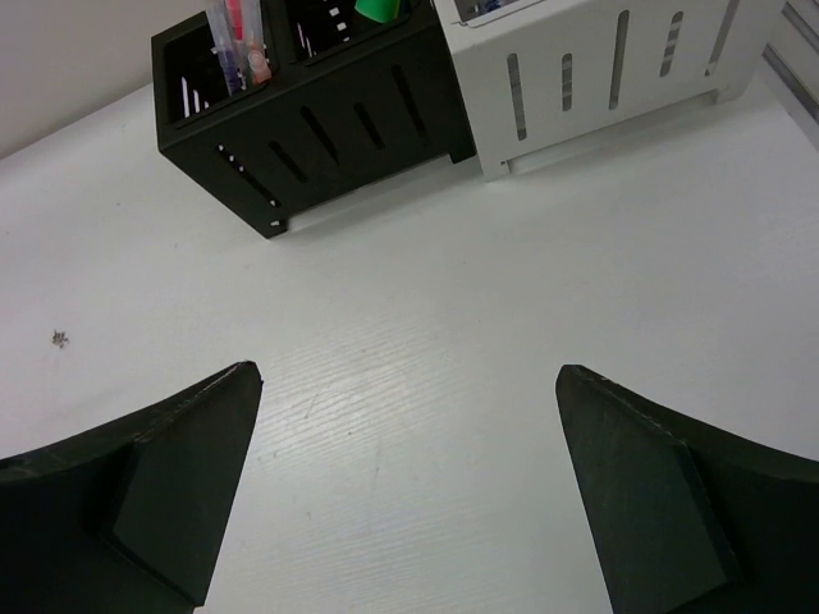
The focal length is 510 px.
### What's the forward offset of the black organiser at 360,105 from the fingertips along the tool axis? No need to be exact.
about 23 cm

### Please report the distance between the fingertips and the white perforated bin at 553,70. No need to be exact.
about 23 cm

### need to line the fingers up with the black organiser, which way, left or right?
left

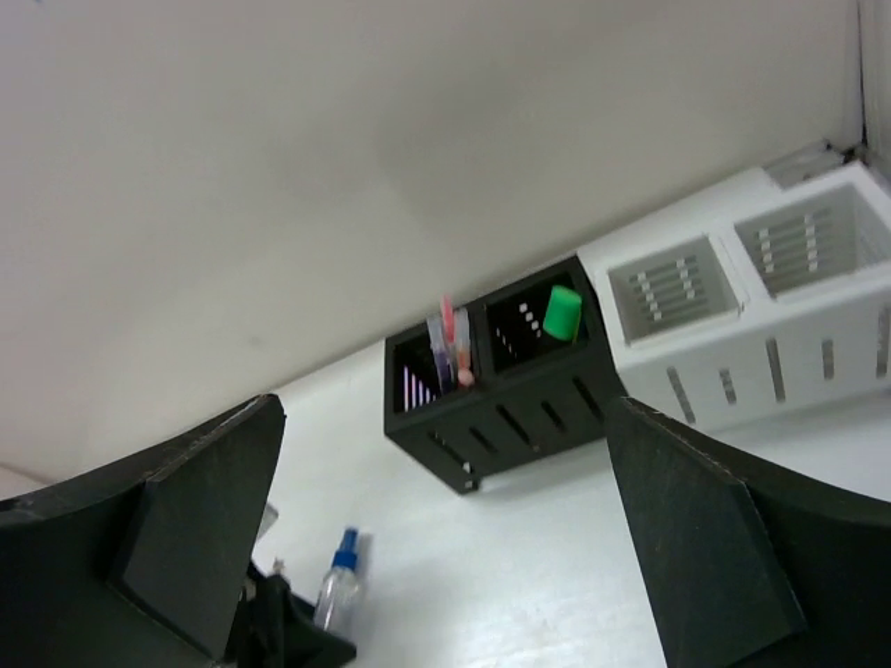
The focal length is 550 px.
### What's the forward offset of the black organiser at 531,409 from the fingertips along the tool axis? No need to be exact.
about 15 cm

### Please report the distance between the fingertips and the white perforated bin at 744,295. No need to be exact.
about 28 cm

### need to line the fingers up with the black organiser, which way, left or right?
right

